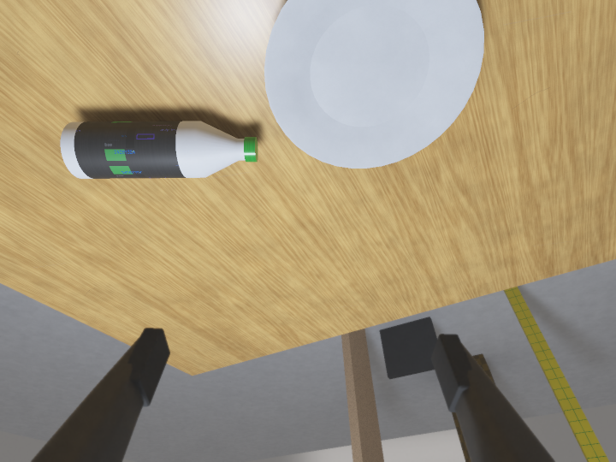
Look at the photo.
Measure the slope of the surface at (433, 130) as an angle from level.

26 degrees

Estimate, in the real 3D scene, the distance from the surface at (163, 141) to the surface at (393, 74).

26.8 cm

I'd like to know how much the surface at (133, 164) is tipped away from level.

4 degrees

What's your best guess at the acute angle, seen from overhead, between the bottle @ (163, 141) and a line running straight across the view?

0 degrees

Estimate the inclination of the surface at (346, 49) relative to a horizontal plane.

0 degrees

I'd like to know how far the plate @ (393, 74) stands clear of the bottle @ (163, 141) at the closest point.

3.1 cm

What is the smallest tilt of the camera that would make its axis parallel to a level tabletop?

44 degrees

